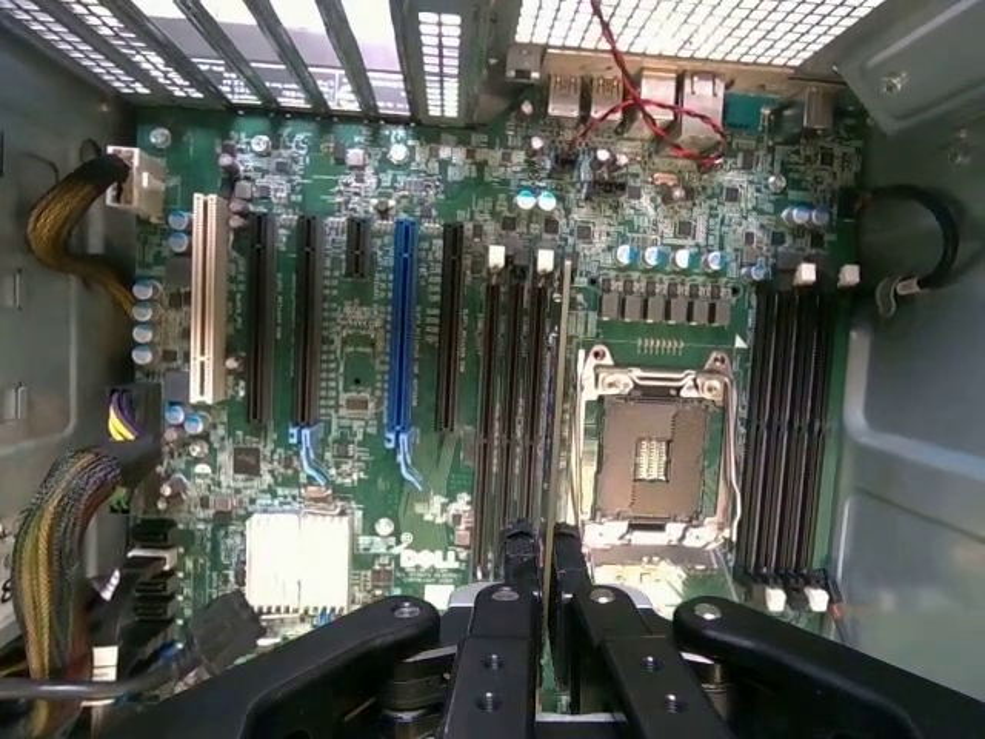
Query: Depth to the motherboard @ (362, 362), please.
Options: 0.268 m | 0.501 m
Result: 0.268 m
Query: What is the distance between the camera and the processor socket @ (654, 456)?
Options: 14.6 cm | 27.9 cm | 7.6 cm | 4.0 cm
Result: 27.9 cm
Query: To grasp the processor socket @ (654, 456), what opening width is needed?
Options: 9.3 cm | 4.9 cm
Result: 4.9 cm
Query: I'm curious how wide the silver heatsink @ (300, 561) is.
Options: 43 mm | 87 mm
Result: 43 mm
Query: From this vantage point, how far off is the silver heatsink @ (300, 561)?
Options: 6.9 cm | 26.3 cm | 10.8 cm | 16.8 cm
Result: 26.3 cm
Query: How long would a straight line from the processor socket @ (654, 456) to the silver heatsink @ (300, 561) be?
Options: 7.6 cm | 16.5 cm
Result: 16.5 cm
